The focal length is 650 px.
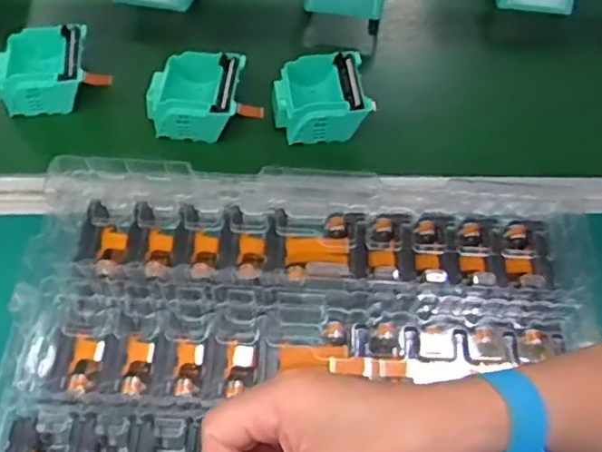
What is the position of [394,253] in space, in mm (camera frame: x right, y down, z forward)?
(69, 20, 470)

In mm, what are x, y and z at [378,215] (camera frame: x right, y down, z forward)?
(58, -8, 485)

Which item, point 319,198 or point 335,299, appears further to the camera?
point 319,198

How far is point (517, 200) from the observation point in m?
0.474

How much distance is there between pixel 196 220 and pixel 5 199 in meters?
0.176

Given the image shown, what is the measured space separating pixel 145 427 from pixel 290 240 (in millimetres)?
165

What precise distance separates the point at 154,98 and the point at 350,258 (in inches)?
9.28

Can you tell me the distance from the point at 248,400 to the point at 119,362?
0.167m

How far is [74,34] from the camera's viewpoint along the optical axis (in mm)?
608

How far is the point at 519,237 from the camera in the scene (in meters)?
0.477

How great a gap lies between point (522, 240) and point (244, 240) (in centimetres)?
20.7

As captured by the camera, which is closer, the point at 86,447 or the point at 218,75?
the point at 86,447

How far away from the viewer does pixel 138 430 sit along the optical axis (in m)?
0.376

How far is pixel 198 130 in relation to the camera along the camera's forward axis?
0.576 metres

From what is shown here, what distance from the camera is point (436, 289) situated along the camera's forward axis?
0.443 metres

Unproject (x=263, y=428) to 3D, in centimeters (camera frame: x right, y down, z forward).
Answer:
(-1.7, 9.0, 28.8)

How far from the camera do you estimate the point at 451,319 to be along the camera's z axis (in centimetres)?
43.4

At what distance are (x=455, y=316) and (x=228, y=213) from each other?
178 mm

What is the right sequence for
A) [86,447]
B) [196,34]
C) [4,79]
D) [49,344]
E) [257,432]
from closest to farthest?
1. [257,432]
2. [86,447]
3. [49,344]
4. [4,79]
5. [196,34]

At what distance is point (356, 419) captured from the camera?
284 millimetres

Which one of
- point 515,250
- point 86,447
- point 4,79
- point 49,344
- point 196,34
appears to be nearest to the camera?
point 86,447

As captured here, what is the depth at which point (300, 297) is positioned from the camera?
0.441 meters

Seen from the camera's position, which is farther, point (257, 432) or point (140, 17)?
point (140, 17)
